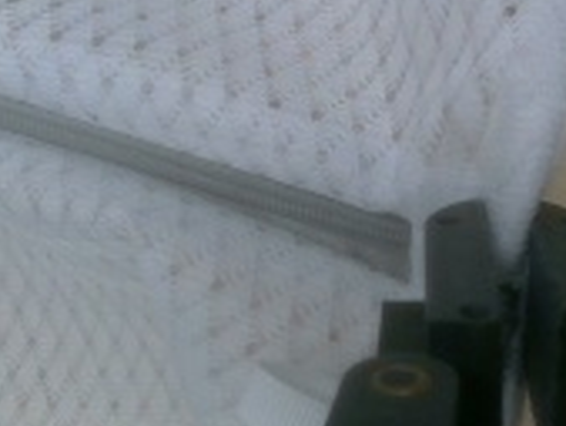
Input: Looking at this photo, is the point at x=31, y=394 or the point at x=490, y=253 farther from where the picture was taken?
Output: The point at x=31, y=394
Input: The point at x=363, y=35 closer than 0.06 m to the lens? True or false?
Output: False
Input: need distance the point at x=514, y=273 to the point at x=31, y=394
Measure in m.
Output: 0.13 m
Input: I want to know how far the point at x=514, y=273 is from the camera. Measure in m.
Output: 0.10 m
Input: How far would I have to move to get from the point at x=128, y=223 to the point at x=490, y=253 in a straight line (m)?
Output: 0.09 m
